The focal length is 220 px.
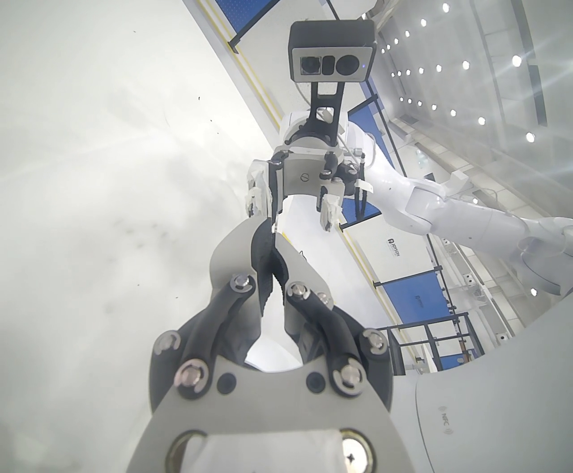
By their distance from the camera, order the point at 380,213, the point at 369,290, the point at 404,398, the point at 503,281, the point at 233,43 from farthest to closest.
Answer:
1. the point at 503,281
2. the point at 369,290
3. the point at 380,213
4. the point at 233,43
5. the point at 404,398

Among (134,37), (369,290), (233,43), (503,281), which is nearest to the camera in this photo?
(134,37)

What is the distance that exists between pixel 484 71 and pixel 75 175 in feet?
22.04

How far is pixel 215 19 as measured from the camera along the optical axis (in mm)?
2392

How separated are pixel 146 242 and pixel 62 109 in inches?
6.02

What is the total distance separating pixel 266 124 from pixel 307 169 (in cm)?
297.0

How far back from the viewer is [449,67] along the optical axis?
466.8cm

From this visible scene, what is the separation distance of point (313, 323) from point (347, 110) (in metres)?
3.17

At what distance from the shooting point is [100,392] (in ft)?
0.50

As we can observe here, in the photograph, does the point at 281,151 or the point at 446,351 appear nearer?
the point at 281,151

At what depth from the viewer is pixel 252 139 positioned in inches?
21.70

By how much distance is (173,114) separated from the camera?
0.33m

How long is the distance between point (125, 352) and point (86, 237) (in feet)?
0.35

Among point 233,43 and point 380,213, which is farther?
point 380,213

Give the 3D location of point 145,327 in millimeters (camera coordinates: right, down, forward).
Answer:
(-125, 85, 196)

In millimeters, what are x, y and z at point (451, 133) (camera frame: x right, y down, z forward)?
(4787, -2856, 5646)

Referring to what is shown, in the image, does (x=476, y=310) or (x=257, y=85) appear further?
(x=476, y=310)

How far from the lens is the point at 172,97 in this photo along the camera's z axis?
0.34m

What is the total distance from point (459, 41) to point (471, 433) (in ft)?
22.69

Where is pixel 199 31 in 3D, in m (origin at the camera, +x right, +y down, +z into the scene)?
(-0.197, -0.514, 0.503)

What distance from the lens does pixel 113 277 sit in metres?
0.19

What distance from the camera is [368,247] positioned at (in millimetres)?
3774

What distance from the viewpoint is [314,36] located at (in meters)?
0.15
